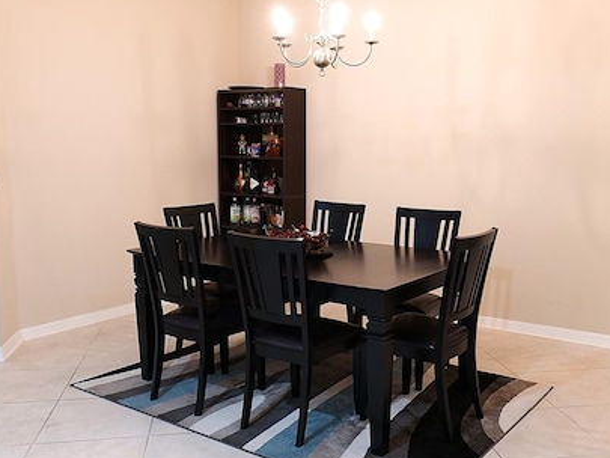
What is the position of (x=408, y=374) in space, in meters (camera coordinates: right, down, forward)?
(0.57, 0.79, 3.43)

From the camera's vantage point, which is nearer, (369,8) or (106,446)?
(106,446)

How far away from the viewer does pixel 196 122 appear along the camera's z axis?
555 cm

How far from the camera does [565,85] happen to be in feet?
13.7

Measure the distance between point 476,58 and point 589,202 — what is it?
1.29 metres

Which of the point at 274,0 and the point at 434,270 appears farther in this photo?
the point at 274,0

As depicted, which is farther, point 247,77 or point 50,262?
point 247,77

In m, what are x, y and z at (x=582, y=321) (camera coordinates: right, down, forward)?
(1.90, 0.63, 4.27)

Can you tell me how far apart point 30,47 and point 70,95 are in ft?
1.34

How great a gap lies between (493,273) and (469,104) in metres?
1.25

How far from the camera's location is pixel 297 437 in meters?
2.83

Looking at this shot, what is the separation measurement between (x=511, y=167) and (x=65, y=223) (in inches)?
127

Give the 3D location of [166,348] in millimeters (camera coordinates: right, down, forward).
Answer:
(-906, 786, 4187)

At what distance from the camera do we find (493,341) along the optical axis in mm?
4363

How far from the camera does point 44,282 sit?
179 inches

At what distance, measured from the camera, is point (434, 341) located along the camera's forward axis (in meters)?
2.83

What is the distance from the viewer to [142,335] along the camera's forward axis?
3.64 metres

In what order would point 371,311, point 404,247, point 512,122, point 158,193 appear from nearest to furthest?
point 371,311 → point 404,247 → point 512,122 → point 158,193

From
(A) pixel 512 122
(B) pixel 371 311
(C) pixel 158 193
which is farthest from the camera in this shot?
(C) pixel 158 193

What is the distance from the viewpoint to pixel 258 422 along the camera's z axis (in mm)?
3066

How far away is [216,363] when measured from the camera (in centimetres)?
396

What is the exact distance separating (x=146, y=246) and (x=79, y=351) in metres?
1.35

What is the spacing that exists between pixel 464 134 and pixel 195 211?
203 cm
